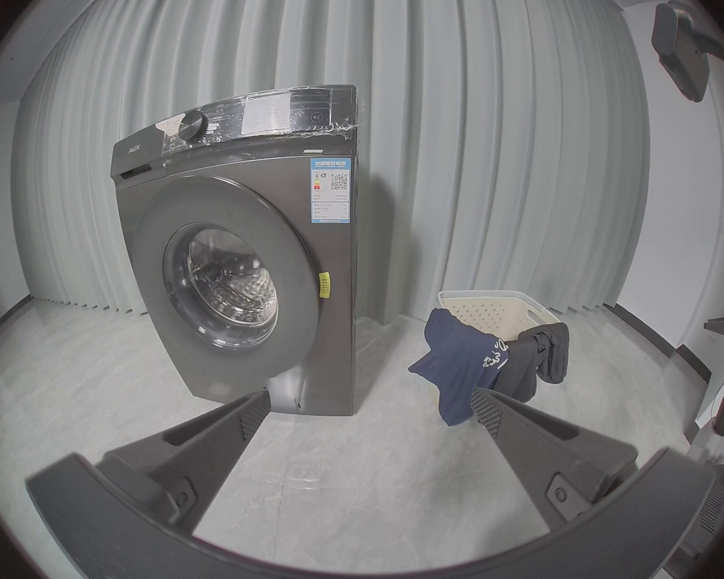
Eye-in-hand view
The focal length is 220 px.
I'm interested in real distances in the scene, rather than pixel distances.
- Between the spot at pixel column 324, row 371 and the spot at pixel column 424, row 245, what's the distance? Tell me briefly.
- It comes to 719 millimeters.
- How much larger is the depth of the spot at pixel column 424, row 245 than that of the spot at pixel column 307, row 318? Tell me briefly.
- Looks like 569 millimeters.
- Need depth of the spot at pixel column 536, row 238 from the camera. Tell me briefly.
- 925 millimeters, roughly.
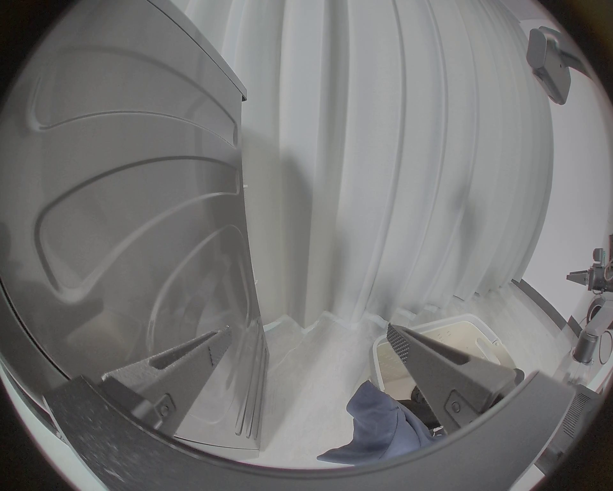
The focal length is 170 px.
- Between the spot at pixel column 366, row 247 and the spot at pixel column 246, row 151, what's the distance? Tell me briefly.
- It comes to 489 millimeters.
- How much larger is the depth of the spot at pixel column 303, row 334 than that of the spot at pixel column 246, row 151? Tell me briefly.
- Looks like 299 millimeters.
- Need depth of the spot at pixel column 394, row 279 from the camera. Tell me briefly.
- 653 millimeters, roughly.
